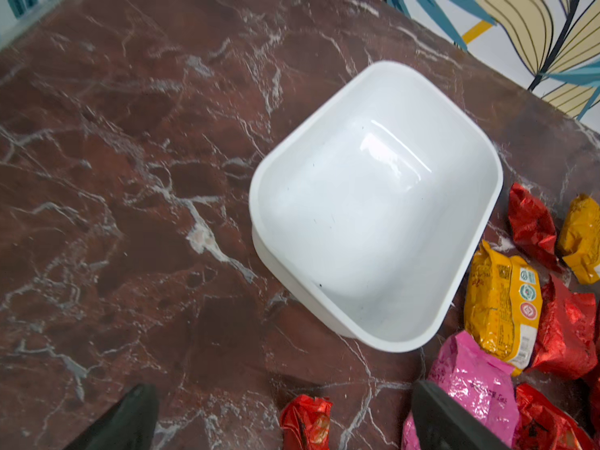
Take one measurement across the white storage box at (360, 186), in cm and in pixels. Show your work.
Real size ≈ 16.5 cm
Opposite edges: (297, 127), (460, 281)
Apparent size = √((460 - 297)² + (281 - 127)²) = 224 px
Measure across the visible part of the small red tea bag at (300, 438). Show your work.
Real size ≈ 3.3 cm
Opposite edges: (283, 438), (329, 439)
Apparent size = √((329 - 283)² + (439 - 438)²) = 46 px
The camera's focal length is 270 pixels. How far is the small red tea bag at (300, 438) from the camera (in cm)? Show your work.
Distance = focal length · real size / apparent size = 270 · 3.3 / 46 = 19.4 cm
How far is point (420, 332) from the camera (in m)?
0.186
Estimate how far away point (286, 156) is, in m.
0.208
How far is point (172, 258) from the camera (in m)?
0.218
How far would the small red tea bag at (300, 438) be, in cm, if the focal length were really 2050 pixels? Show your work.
Distance = focal length · real size / apparent size = 2050 · 3.3 / 46 = 147.1 cm
